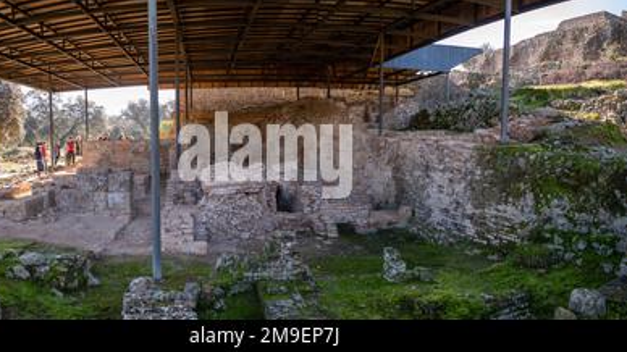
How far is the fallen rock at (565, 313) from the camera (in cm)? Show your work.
Edge pixels: (553, 316), (577, 317)
Real span ≈ 29.9 cm
Span in the image = √((577 − 553)² + (317 − 316)²) = 24 px
Focal length ≈ 450 px
Distance = focal length × real span ÷ span in the image = 450 × 29.9 ÷ 24 = 560.6 cm
